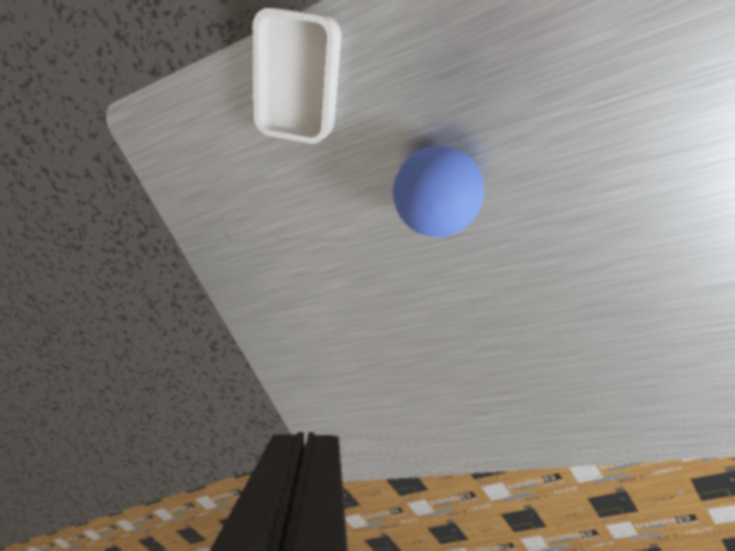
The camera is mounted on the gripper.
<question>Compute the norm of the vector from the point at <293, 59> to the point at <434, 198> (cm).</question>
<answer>about 13.0 cm</answer>
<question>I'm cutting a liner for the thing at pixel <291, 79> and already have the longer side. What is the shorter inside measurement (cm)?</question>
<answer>about 4.3 cm</answer>
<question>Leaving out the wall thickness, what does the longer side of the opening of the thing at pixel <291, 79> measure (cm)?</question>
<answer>about 6.7 cm</answer>
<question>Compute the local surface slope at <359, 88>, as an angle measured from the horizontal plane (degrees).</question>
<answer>about 0 deg</answer>
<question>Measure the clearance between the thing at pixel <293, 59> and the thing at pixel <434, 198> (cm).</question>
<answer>about 5.3 cm</answer>
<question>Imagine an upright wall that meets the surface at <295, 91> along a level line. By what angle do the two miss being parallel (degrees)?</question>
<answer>about 90 deg</answer>
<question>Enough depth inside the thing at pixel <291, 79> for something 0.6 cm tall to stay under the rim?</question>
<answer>yes</answer>
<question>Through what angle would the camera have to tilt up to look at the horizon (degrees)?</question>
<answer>about 58 deg</answer>
